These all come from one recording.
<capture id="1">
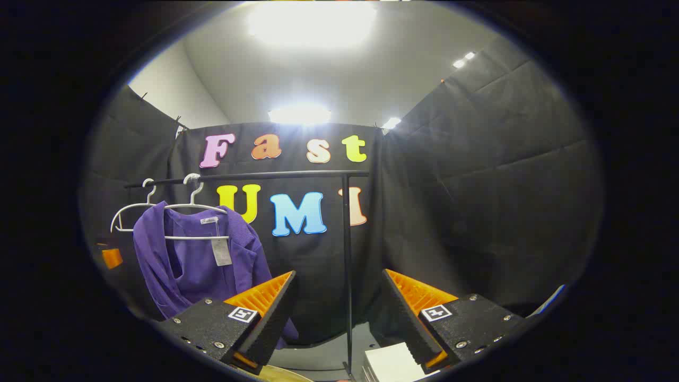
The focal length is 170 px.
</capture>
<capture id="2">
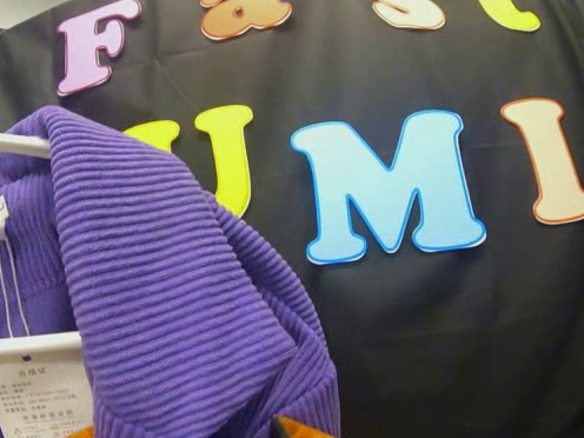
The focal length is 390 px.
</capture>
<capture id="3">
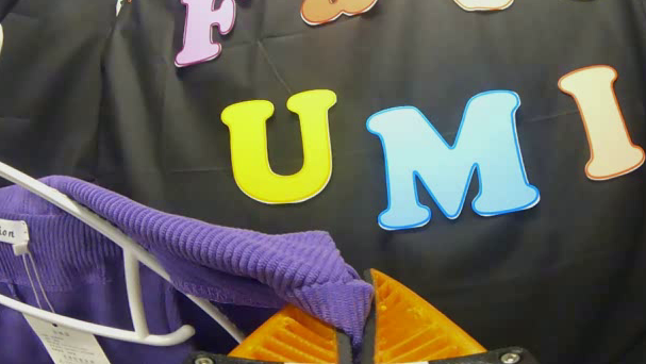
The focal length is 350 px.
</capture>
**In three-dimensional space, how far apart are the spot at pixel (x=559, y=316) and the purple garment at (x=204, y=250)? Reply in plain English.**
Straight line: 34.1 inches.

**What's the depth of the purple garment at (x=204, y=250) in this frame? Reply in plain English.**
Its depth is about 5.0 inches.

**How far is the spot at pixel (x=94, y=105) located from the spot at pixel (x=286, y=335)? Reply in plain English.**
About 51.8 inches.

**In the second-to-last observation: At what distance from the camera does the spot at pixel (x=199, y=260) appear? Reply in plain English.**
Maybe 4.2 inches.

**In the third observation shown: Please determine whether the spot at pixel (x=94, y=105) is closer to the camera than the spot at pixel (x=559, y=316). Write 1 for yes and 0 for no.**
0

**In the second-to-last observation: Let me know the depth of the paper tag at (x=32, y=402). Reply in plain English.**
Roughly 4.3 inches from the viewpoint.

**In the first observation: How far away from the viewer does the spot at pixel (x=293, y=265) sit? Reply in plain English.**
It's roughly 40.1 inches from the lens.

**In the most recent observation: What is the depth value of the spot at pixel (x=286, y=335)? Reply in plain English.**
4.1 inches or so.

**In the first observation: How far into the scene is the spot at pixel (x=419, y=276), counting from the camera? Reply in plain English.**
Looks like 29.7 inches.

